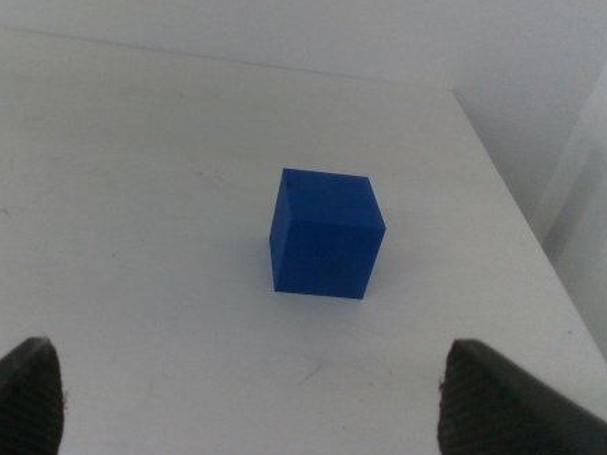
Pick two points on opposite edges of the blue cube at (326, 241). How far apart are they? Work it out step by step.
Real size ≈ 7.0 cm
Endpoints: (321, 294), (333, 173)
Size in the image = √((333 − 321)² + (294 − 173)²) = 122 px
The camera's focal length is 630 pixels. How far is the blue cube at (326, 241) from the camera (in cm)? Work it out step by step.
Distance = focal length × real size / size in the image = 630 × 7.0 / 122 = 36.1 cm
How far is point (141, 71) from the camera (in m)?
0.577
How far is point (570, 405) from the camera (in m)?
0.092
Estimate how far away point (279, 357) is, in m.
0.321
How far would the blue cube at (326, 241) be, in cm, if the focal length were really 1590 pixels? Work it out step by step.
Distance = focal length × real size / size in the image = 1590 × 7.0 / 122 = 91.2 cm
